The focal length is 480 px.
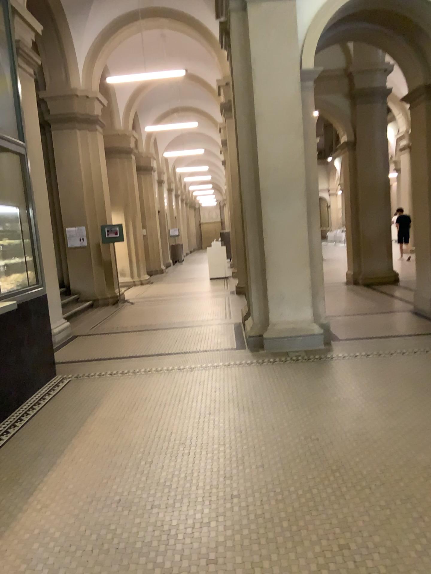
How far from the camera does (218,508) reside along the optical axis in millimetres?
2480

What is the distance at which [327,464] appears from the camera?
9.30 feet

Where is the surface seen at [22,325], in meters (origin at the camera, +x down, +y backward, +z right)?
(0.39, -4.61, -1.88)

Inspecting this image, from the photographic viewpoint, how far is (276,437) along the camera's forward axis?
10.7ft

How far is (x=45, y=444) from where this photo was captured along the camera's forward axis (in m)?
3.46

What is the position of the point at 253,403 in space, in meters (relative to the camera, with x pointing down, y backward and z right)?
(0.98, -3.94, 0.31)

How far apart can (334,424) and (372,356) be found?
5.84ft

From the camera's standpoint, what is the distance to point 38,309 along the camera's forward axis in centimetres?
485

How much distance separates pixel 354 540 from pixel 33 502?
5.71 feet

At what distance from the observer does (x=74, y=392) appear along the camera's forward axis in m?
4.55

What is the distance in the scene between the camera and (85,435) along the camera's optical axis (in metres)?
3.56

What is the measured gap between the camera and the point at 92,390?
4.57 metres

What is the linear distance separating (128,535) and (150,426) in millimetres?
1333

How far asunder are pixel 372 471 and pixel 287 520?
668mm

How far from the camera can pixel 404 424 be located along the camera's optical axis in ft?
10.8

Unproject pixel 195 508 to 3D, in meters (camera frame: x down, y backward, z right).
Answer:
(1.17, -2.50, -0.11)
